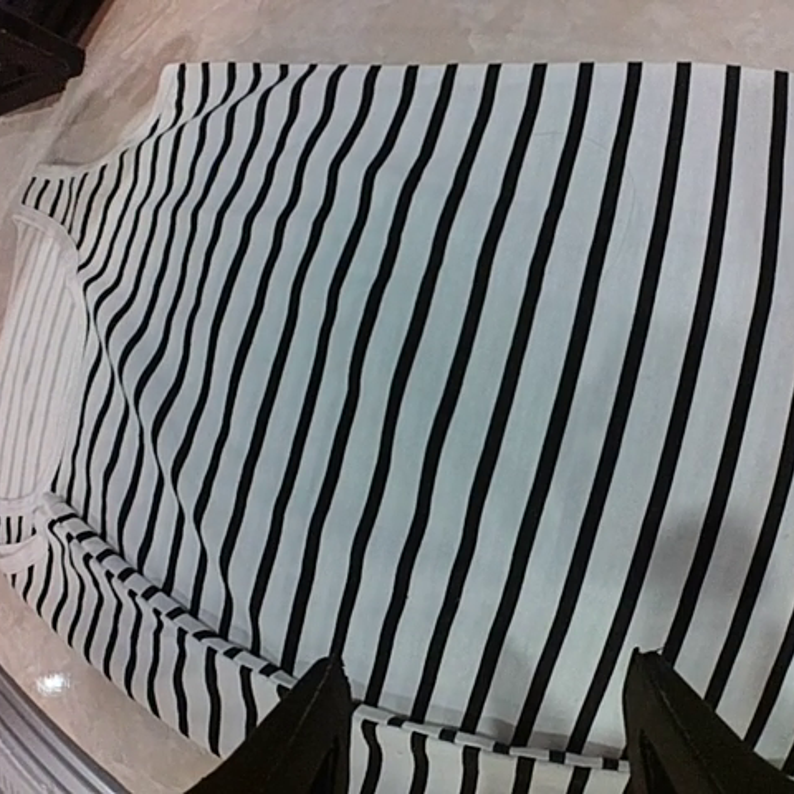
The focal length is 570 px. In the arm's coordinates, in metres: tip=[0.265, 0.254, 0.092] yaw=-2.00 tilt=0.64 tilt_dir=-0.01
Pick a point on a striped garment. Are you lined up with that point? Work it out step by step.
Striped garment: at (511, 381)
Where the gripper would land if it went straight down: (561, 596)
Offset right in the picture ≈ -0.015 m
Offset up in the picture ≈ 0.070 m
Picture right, in the arm's axes = (cos(yaw), sin(yaw)) = (cos(-2.00), sin(-2.00)) = (-0.416, -0.909)
Picture up, in the arm's axes = (-sin(yaw), cos(yaw)) = (0.909, -0.416)
Move = offset right * picture right + offset up * picture up = -0.015 * (-0.416, -0.909) + 0.070 * (0.909, -0.416) = (0.070, -0.015) m
New position = tip + move = (0.265, 0.254) + (0.070, -0.015) = (0.335, 0.239) m
Distance to move = sqrt(0.070^2 + (-0.015)^2) = 0.072 m
Lined up (within 0.02 m)? 0.072 >= 0.02, so no
